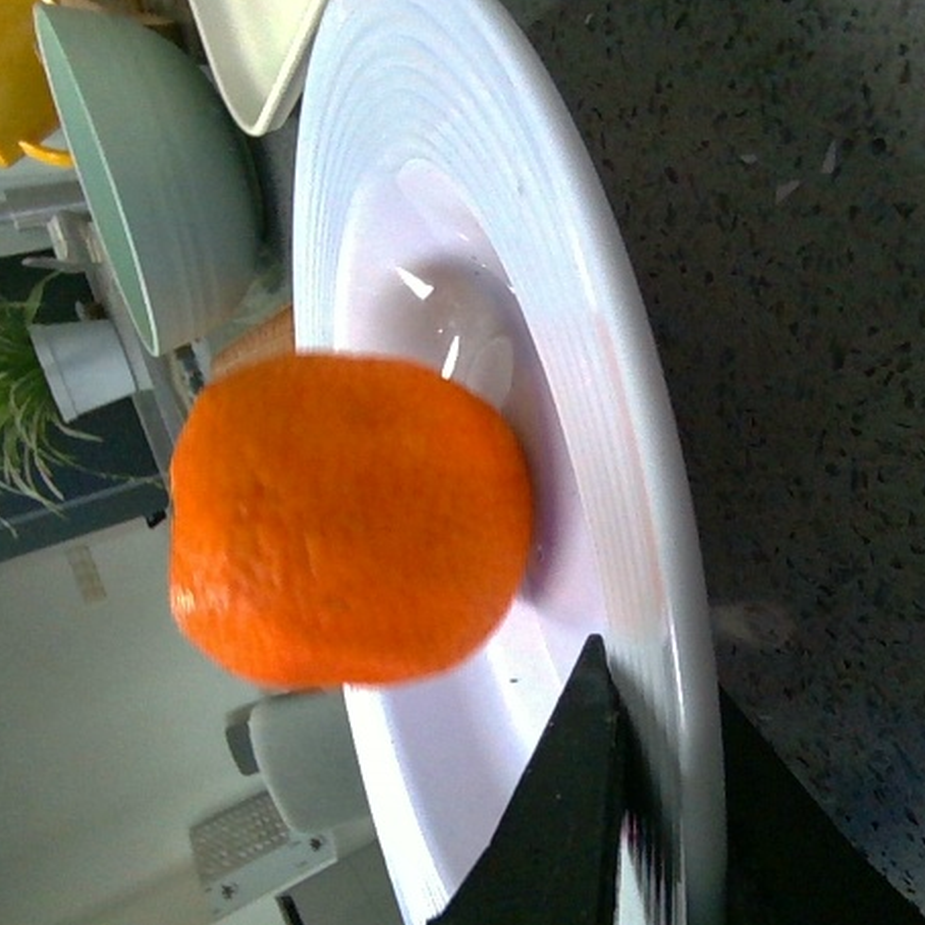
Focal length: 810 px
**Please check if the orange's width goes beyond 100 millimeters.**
Nope.

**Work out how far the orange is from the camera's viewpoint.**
~131 millimeters.

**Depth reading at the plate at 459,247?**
~155 millimeters.

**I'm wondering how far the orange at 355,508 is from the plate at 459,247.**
~56 millimeters.

